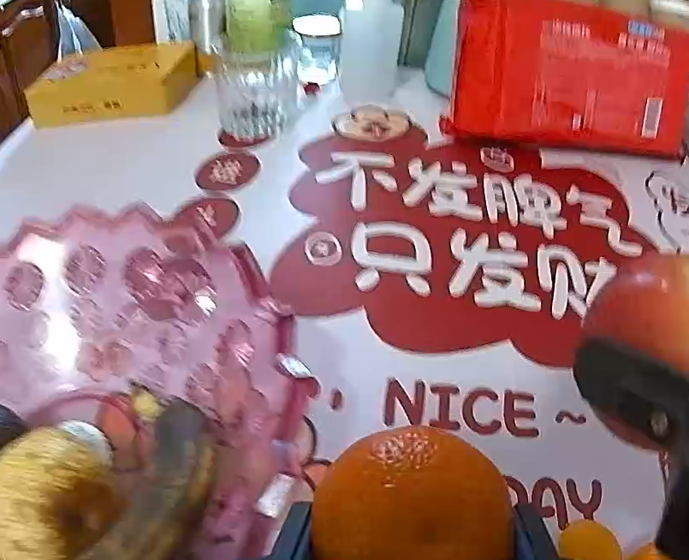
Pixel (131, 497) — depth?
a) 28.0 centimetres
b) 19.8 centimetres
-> b
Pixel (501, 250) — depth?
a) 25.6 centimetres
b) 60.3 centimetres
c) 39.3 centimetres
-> c
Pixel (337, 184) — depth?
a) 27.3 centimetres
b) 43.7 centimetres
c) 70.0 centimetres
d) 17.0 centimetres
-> b
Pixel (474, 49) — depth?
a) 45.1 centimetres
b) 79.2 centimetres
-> a
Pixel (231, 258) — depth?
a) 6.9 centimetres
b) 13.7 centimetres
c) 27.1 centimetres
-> c
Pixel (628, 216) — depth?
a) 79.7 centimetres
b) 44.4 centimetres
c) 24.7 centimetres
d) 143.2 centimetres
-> b
